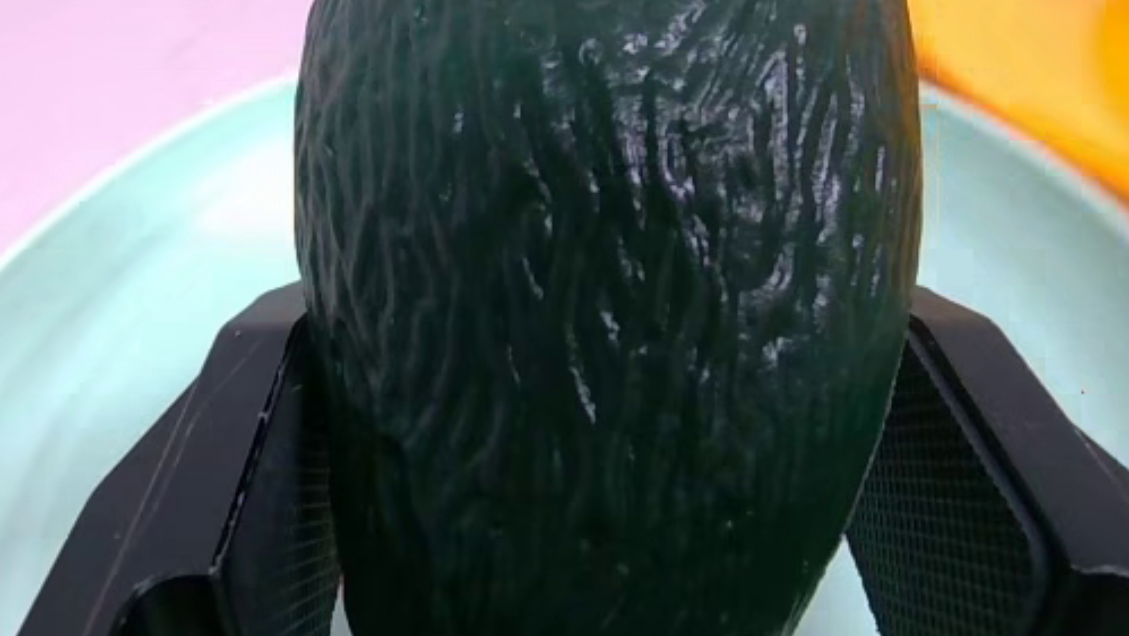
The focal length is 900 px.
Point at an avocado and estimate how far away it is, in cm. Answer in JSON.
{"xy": [609, 87], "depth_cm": 6.1}
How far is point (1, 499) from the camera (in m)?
0.132
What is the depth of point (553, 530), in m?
0.061
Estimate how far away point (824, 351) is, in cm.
6.2
